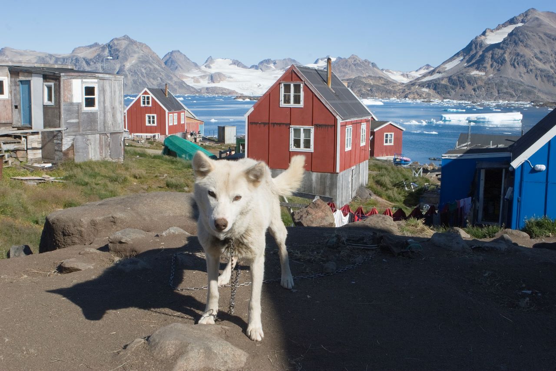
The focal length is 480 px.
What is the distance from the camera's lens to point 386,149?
4584 centimetres

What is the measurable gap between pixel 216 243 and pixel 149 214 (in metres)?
5.83

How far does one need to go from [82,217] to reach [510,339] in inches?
301

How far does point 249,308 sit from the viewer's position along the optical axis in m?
4.75

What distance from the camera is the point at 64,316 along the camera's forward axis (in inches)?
199

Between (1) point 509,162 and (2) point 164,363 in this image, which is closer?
(2) point 164,363

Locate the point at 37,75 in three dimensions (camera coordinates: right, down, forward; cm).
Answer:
(-1140, -520, 2289)

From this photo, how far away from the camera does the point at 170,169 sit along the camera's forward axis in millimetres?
27172

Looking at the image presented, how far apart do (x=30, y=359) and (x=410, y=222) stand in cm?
912

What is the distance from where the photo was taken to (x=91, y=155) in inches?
963

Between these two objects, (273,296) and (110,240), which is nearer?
(273,296)

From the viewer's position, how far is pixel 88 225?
366 inches

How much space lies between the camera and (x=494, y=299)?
19.9ft

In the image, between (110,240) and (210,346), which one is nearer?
(210,346)

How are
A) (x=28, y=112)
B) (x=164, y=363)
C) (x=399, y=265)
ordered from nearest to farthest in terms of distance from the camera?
1. (x=164, y=363)
2. (x=399, y=265)
3. (x=28, y=112)

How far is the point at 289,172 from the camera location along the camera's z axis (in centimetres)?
636

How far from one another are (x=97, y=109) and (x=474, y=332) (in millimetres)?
22842

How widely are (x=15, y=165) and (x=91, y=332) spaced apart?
19445 millimetres

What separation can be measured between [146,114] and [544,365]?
154 ft

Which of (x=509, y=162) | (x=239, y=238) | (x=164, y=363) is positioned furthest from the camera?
(x=509, y=162)

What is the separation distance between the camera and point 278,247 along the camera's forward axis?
5965 mm

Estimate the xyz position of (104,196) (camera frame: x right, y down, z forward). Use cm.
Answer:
(-678, 44, 1884)

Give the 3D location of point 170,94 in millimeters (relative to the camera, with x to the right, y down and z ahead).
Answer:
(-11662, -9935, 52656)
